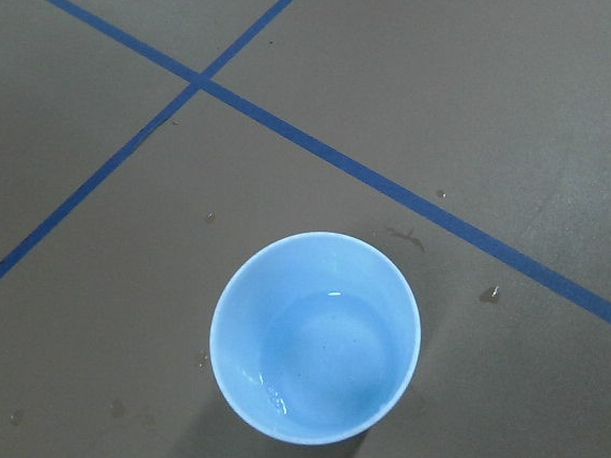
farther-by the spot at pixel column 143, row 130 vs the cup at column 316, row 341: 9.3 centimeters.
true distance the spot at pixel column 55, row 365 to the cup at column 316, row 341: 14.8 centimeters.
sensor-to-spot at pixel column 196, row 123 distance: 34.1 centimeters.
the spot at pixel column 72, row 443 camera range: 25.4 centimeters.
